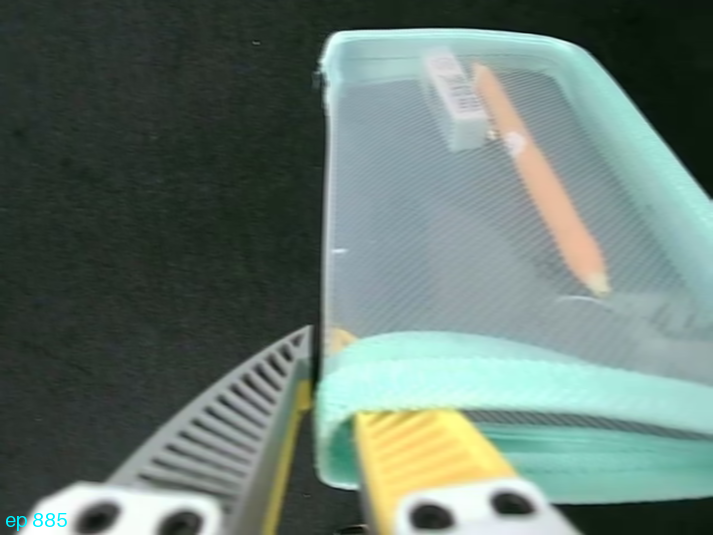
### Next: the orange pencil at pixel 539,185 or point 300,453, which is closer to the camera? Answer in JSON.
{"value": "orange pencil at pixel 539,185"}

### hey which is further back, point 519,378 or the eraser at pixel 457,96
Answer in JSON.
{"value": "eraser at pixel 457,96"}

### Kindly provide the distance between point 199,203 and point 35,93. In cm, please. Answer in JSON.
{"value_cm": 10.2}

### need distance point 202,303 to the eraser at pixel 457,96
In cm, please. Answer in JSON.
{"value_cm": 16.5}

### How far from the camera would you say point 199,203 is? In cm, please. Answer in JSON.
{"value_cm": 26.5}

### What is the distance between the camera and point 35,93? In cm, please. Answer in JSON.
{"value_cm": 26.4}

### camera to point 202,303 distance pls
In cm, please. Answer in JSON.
{"value_cm": 27.1}

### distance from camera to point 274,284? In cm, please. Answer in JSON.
{"value_cm": 26.8}

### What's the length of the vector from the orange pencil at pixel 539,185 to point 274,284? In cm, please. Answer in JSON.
{"value_cm": 14.3}

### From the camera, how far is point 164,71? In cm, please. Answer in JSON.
{"value_cm": 25.9}

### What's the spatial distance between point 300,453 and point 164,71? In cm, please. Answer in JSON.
{"value_cm": 20.9}

